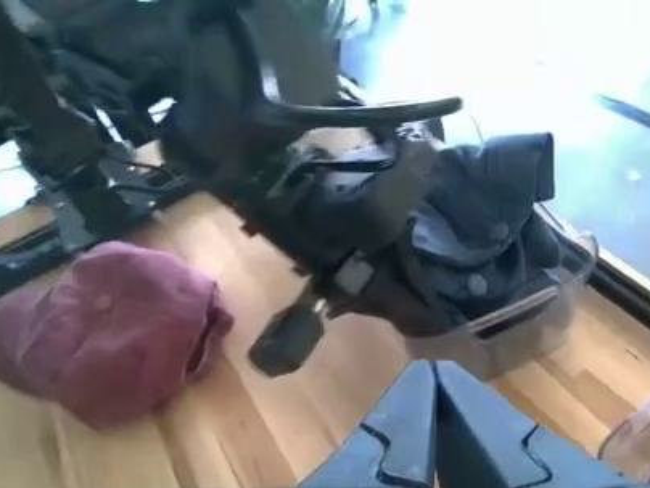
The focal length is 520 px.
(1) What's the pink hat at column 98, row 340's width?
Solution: 22.2 centimeters
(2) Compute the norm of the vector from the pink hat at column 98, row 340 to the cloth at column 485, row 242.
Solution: 35.3 centimeters
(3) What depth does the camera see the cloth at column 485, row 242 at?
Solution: 41.5 centimeters
